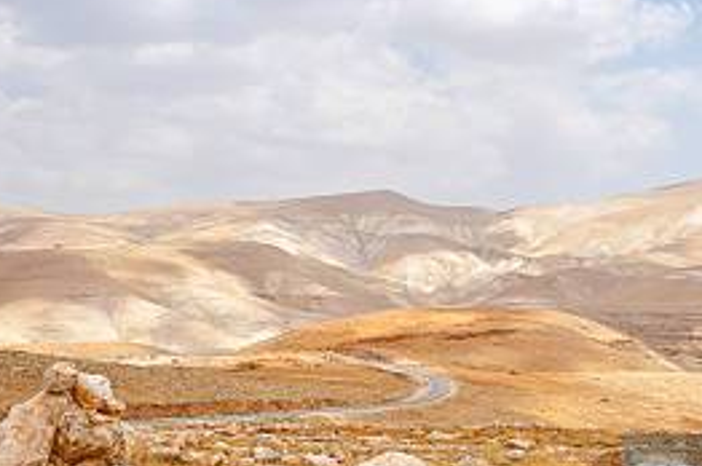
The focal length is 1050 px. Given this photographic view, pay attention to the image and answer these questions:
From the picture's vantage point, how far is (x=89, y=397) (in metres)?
15.0

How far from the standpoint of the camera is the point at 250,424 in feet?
112

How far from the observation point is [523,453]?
23741mm

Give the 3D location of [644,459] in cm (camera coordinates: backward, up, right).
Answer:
(-1372, -307, 397)

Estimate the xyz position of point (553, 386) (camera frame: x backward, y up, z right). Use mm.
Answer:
(-61528, -9237, 12090)

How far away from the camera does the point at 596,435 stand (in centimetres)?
3250

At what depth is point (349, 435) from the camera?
2984 centimetres

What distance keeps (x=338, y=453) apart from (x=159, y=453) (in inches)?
206

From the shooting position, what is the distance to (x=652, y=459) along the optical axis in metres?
14.1

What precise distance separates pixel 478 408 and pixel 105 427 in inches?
1394

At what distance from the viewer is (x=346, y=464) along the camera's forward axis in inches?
779

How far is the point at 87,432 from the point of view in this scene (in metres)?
14.3

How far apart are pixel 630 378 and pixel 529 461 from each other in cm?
5208

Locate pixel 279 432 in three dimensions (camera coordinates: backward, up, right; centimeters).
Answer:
(-2988, -569, -199)

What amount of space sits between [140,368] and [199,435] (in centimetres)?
2731

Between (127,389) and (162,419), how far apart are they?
27.8 ft

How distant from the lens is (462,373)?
218 feet
